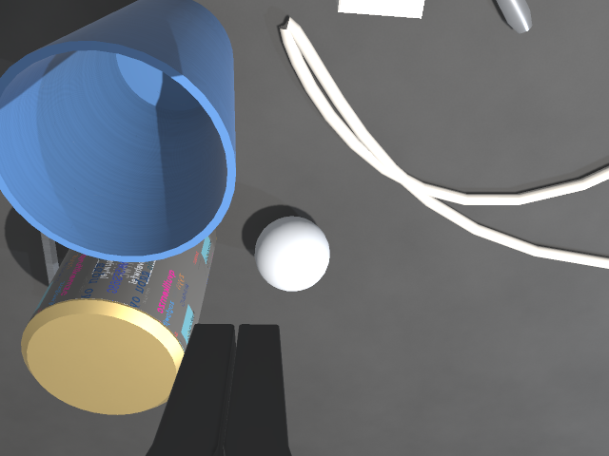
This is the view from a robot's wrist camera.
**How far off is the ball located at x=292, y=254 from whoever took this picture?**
Approximately 320 millimeters.

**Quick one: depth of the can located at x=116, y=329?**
254 millimeters.

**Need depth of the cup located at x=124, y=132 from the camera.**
The camera is 283 millimeters from the cup located at x=124, y=132.

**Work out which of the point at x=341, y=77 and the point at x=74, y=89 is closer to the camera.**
The point at x=74, y=89.

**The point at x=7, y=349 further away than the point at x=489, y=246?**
yes

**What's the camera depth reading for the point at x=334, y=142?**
I'd estimate 325 millimeters.

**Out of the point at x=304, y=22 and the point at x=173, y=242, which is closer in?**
The point at x=173, y=242 is closer to the camera.

